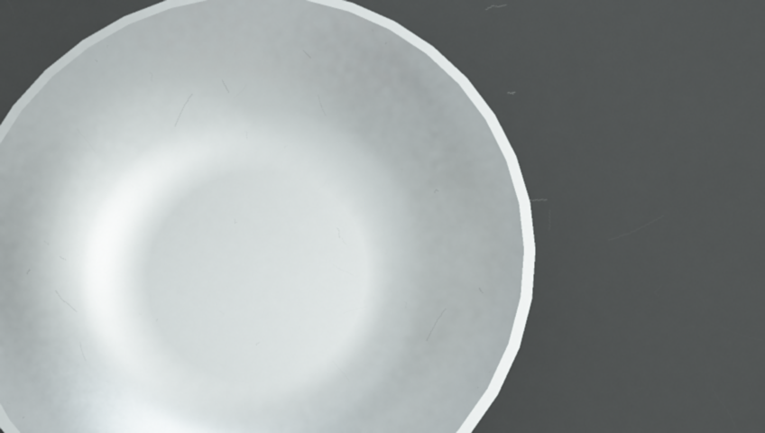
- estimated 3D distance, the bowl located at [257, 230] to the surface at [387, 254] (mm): 41
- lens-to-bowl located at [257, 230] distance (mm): 342
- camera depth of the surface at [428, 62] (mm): 327
